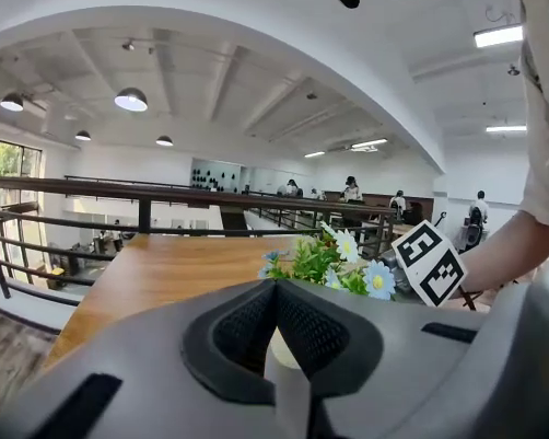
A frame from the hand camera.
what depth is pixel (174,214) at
18.5ft.

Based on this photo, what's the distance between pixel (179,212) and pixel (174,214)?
0.7ft.

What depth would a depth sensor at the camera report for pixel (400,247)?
0.6ft.

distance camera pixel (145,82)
8.8ft.

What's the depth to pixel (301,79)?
9.0ft.

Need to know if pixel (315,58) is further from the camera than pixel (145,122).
No.

